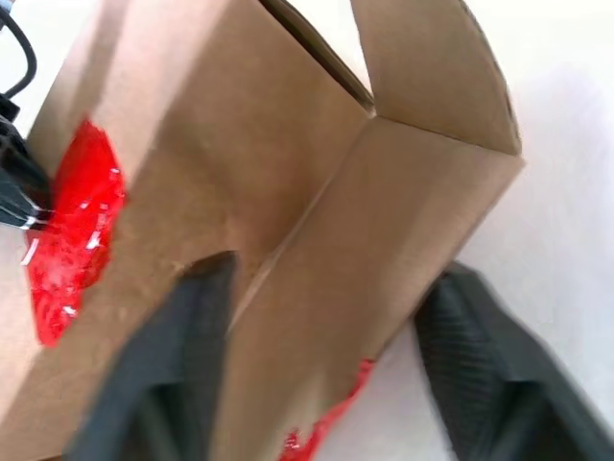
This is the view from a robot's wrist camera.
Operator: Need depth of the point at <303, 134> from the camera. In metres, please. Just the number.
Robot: 0.119
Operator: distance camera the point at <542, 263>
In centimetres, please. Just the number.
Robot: 9.5
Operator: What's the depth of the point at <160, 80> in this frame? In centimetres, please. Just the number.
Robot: 9.0
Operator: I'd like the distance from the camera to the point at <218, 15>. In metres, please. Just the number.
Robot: 0.083
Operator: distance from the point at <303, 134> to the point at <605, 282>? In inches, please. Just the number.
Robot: 3.5
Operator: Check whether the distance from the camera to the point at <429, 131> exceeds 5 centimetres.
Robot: Yes.
